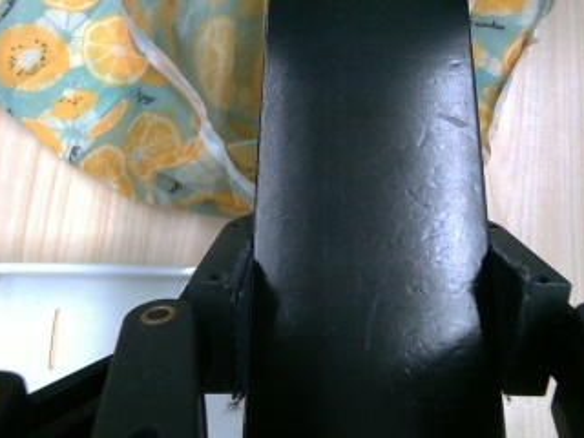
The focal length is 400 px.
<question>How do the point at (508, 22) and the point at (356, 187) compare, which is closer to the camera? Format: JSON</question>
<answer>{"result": "point at (356, 187)"}</answer>
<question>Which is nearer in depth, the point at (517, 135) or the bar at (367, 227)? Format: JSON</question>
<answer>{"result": "bar at (367, 227)"}</answer>
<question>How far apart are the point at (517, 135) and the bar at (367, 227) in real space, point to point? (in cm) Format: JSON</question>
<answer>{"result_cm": 21.0}</answer>
